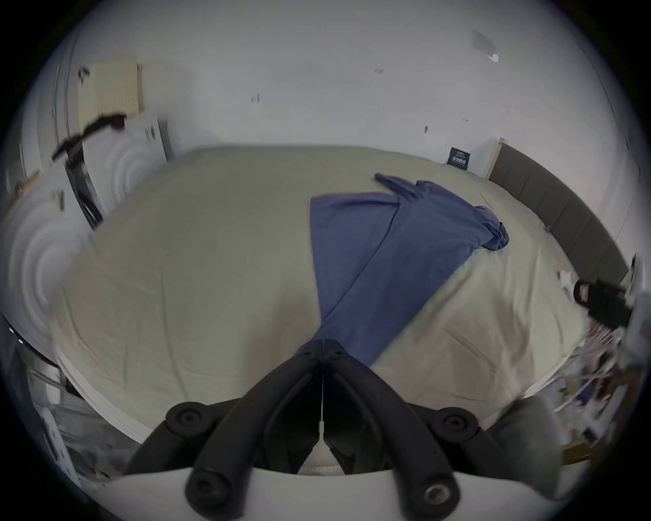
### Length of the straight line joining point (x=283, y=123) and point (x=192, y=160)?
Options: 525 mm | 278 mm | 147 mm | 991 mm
525 mm

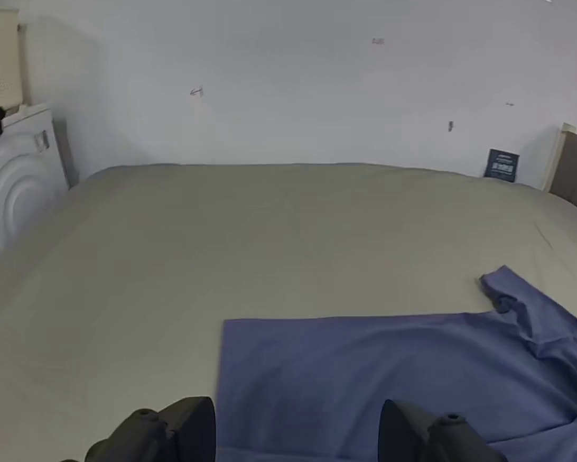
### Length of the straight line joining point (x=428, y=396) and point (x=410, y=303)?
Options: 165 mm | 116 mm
165 mm

